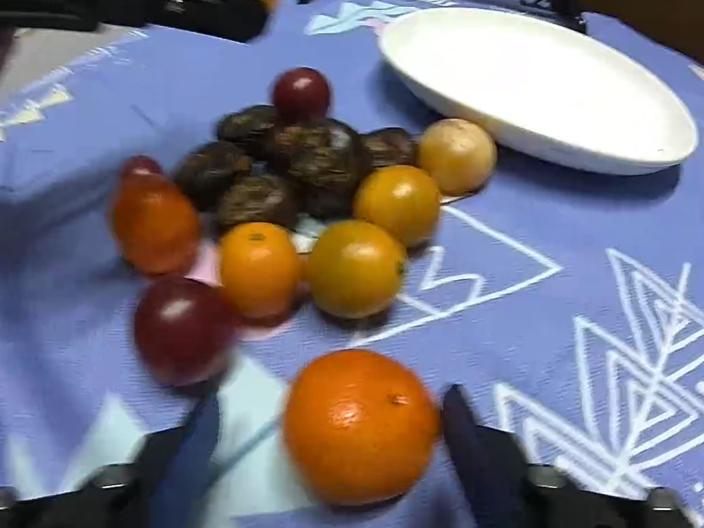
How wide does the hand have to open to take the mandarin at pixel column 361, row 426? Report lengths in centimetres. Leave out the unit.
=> 4.3
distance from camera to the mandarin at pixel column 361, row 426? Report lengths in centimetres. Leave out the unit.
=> 10.2
